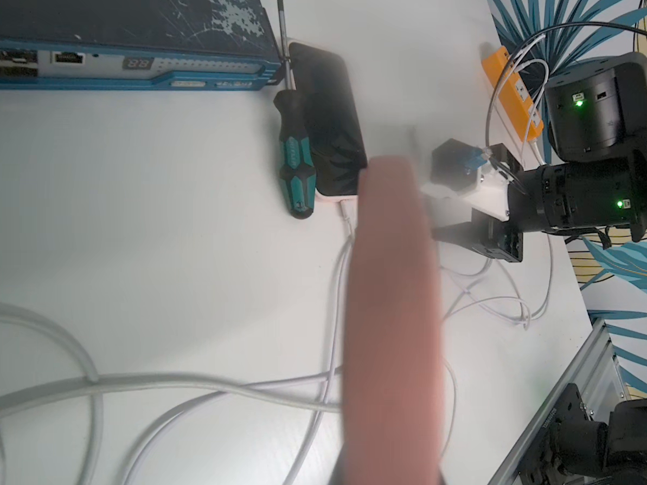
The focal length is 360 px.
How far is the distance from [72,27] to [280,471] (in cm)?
29.4

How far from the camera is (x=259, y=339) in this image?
0.29 m

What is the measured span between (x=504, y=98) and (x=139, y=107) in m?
0.57

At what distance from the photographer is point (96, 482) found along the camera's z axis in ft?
0.75

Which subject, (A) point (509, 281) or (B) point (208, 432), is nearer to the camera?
(B) point (208, 432)

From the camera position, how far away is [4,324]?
223 mm

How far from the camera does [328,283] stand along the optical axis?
332mm

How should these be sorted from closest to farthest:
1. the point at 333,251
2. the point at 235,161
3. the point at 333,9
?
the point at 235,161
the point at 333,251
the point at 333,9

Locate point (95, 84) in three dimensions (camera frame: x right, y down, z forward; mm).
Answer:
(-146, -98, 264)

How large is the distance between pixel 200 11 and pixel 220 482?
11.84 inches

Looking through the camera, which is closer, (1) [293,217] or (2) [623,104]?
(2) [623,104]

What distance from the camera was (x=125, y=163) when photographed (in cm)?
26.7

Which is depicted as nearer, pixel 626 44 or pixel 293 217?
pixel 293 217

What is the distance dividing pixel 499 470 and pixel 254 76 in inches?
18.43

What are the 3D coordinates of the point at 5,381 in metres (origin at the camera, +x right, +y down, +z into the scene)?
(-0.158, 0.065, 0.219)

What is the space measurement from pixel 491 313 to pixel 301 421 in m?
0.29

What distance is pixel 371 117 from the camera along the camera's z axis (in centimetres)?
41.0

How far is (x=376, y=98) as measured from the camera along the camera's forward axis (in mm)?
420

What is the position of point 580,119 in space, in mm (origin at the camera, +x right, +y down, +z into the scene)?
(185, -83, 232)

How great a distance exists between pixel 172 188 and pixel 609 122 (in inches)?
12.31

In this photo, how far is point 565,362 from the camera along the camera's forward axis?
0.54 metres

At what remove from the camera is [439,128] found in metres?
0.48

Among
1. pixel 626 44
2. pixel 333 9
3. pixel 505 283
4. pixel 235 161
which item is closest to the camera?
pixel 235 161
